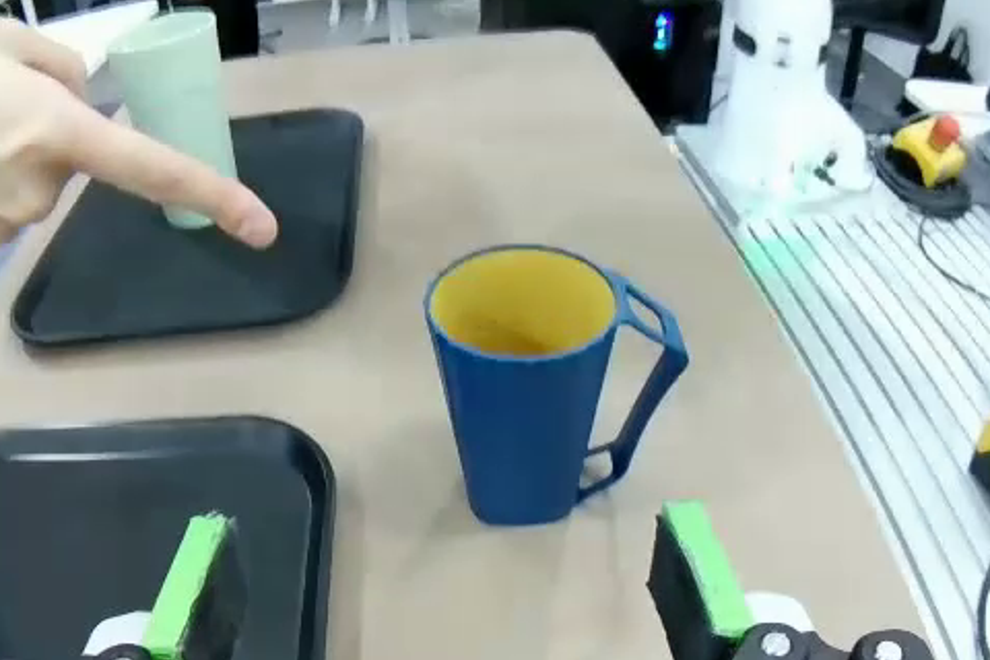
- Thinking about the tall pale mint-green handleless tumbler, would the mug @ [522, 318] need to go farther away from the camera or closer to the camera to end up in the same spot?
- farther
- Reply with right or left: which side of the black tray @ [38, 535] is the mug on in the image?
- right
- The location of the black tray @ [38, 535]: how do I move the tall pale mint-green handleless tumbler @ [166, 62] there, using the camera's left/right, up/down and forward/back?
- 1.7 centimetres to the left; 30.3 centimetres down; 14.4 centimetres back
